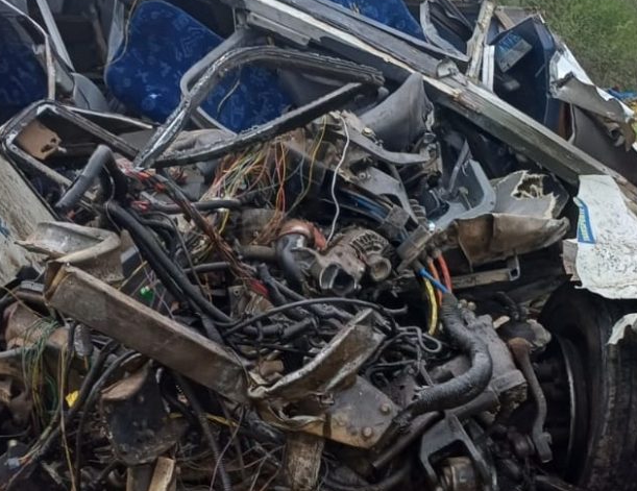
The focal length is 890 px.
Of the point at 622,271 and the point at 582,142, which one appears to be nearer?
the point at 622,271

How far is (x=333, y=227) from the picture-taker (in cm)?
271

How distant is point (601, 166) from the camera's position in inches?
127

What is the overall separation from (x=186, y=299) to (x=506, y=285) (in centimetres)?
126

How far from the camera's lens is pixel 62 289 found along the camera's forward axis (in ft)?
5.96

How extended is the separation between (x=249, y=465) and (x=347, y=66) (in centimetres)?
147

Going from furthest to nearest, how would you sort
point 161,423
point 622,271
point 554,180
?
1. point 554,180
2. point 622,271
3. point 161,423

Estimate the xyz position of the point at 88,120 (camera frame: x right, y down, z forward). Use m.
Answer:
(-0.73, -0.40, 2.79)

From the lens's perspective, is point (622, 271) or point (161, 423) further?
point (622, 271)

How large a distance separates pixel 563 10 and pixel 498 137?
21150mm

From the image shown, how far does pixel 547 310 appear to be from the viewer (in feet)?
10.3

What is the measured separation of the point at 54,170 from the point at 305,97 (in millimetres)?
1045

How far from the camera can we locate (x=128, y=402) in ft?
6.91

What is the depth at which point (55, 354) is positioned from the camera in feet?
7.63

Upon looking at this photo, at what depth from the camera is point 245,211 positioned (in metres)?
2.67

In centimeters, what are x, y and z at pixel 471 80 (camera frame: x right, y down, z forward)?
(57, -62, 336)

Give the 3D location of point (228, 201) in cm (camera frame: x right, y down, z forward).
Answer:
(-26, -13, 255)

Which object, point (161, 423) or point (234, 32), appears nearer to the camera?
point (161, 423)

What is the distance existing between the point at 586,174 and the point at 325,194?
3.26ft

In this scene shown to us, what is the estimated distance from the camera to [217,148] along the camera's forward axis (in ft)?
8.10

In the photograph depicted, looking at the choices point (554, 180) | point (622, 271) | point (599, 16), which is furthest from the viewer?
point (599, 16)

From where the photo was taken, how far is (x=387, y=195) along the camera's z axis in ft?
9.08

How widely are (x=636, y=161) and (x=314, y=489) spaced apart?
6.78 feet
